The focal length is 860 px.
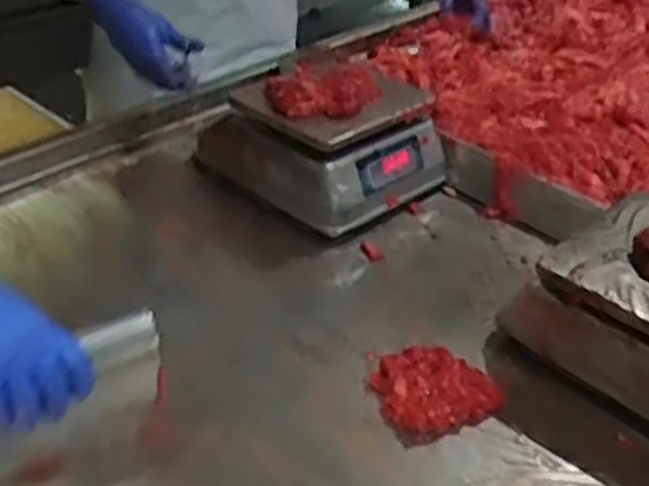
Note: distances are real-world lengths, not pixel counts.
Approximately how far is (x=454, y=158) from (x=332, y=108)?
0.208m

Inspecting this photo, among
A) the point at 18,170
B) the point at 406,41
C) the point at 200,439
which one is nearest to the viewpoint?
the point at 200,439

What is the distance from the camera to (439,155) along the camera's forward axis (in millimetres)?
1170

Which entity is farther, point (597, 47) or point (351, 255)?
point (597, 47)

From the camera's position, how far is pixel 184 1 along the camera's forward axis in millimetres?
1285

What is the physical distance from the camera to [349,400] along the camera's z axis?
0.839m

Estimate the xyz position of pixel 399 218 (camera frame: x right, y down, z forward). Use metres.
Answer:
(0.099, -0.032, 1.127)

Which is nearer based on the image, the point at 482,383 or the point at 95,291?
the point at 482,383

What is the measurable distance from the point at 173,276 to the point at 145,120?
15.64 inches

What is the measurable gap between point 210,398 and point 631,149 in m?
0.710

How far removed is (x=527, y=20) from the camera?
5.216ft

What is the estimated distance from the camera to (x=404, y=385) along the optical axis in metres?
0.831

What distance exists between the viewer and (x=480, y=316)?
0.966 meters

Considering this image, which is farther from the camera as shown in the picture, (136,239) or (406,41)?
(406,41)

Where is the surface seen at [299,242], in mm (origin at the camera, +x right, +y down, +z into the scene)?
(-30, -1, 1037)

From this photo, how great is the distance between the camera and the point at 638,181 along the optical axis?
116.8 centimetres

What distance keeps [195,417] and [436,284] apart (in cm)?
34.5

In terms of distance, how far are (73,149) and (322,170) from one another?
379 millimetres

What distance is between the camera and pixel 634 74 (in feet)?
4.254

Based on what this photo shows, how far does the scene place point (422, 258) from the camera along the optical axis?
3.493 feet

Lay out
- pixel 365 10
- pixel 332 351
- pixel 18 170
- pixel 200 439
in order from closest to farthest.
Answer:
pixel 200 439, pixel 332 351, pixel 18 170, pixel 365 10

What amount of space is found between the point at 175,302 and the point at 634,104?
743 mm

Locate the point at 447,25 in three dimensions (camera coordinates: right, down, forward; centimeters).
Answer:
(21.0, -37.2, 146.4)
